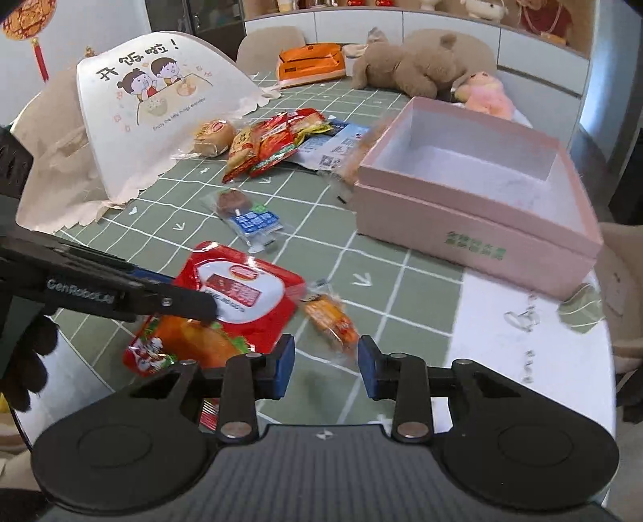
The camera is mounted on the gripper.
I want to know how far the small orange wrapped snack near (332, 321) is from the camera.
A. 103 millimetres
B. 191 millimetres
B. 191 millimetres

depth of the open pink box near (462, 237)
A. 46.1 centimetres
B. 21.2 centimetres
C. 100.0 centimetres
B. 21.2 centimetres

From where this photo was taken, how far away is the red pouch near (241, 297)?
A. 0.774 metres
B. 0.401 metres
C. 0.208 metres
C. 0.208 metres

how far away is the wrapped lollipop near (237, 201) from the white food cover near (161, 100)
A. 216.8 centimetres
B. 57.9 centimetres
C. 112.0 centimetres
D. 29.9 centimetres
D. 29.9 centimetres

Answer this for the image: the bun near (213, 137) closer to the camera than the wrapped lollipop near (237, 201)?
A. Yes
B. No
B. No

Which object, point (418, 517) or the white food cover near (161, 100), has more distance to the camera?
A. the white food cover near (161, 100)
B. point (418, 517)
A. the white food cover near (161, 100)

